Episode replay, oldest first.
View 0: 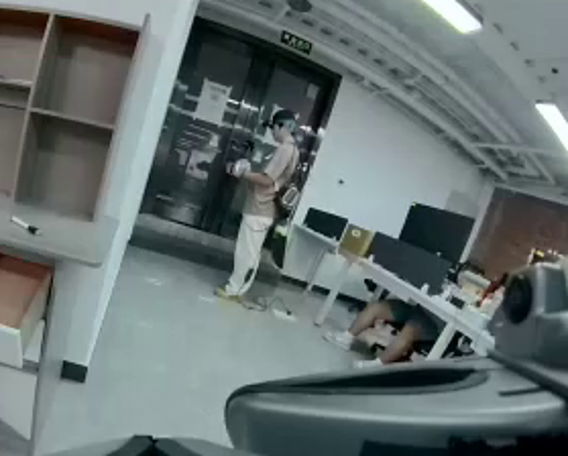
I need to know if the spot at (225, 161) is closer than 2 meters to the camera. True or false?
False.

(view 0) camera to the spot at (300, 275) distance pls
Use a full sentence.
The distance between the lens and the spot at (300, 275) is 4.51 meters.

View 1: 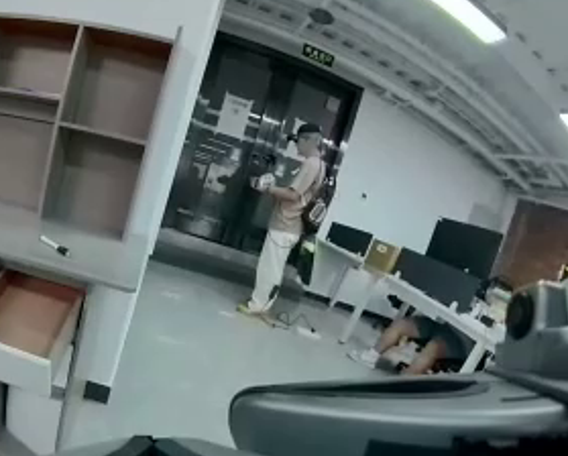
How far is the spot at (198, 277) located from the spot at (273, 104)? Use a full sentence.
The 3D distance between the spot at (198, 277) and the spot at (273, 104) comes to 2.33 meters.

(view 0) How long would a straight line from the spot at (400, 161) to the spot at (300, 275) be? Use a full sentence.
The distance of the spot at (400, 161) from the spot at (300, 275) is about 2.17 meters.

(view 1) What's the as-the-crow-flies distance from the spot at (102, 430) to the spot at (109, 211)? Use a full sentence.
The distance from the spot at (102, 430) to the spot at (109, 211) is 0.80 meters.

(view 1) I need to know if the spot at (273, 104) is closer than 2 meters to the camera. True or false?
False.

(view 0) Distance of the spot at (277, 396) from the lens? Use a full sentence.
Looking through the camera, the spot at (277, 396) is about 0.09 meters away.

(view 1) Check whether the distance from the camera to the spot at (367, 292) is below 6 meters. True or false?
True.

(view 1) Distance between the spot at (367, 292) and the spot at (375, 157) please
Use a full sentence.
The real-world distance between the spot at (367, 292) and the spot at (375, 157) is approximately 2.05 meters.

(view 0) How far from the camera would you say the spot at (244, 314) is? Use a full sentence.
The z-distance from the camera to the spot at (244, 314) is 2.58 meters.

